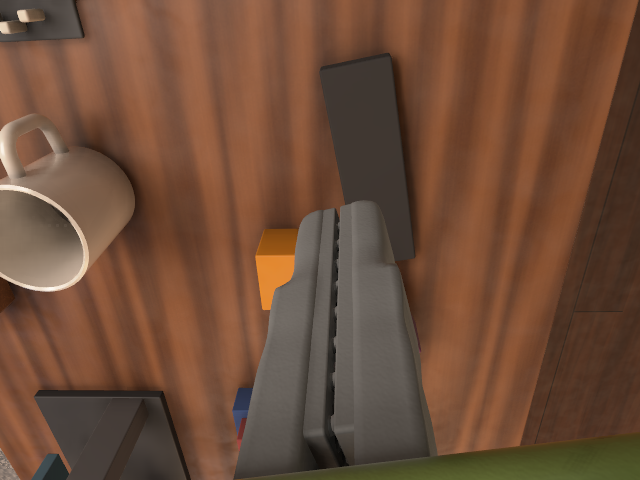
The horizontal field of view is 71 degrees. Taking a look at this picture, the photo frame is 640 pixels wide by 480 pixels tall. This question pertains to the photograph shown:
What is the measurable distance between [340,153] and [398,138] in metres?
0.05

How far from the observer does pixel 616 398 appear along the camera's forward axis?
162.3 cm

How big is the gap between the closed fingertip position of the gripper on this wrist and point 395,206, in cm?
25.3

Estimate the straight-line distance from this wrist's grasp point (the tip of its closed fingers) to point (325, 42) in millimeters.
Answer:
245

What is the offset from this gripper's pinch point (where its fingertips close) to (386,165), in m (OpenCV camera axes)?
(0.046, -0.051, 0.228)

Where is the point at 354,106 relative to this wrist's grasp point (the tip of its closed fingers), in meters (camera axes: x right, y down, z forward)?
(0.018, -0.094, 0.205)

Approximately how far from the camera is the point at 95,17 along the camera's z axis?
345mm

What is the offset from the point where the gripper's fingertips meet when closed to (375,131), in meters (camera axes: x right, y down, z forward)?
(0.035, -0.076, 0.214)

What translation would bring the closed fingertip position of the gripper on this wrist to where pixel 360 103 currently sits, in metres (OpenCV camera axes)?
(0.023, -0.095, 0.204)

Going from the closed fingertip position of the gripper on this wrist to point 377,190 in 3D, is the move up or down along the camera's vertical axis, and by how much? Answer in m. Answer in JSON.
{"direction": "up", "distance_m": 0.032}

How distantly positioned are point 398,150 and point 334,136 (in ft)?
0.17

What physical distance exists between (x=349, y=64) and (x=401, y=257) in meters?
0.18

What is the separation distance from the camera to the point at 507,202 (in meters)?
0.40

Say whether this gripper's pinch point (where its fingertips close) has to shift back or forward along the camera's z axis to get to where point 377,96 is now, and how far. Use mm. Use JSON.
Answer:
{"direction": "forward", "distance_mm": 201}

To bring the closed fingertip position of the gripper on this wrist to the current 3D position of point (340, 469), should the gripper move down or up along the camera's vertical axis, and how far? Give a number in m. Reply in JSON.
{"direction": "down", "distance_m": 0.035}

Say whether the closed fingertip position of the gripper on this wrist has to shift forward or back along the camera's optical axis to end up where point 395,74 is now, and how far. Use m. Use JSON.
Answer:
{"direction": "forward", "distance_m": 0.209}

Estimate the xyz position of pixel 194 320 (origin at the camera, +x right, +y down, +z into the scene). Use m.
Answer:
(-0.137, 0.088, 0.491)

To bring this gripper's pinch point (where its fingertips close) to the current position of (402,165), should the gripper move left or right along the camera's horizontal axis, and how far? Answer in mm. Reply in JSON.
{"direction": "right", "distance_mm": 59}

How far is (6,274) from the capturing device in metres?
0.35

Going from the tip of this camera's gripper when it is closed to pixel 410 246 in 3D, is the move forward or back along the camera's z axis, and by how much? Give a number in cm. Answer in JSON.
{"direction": "forward", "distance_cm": 26.5}
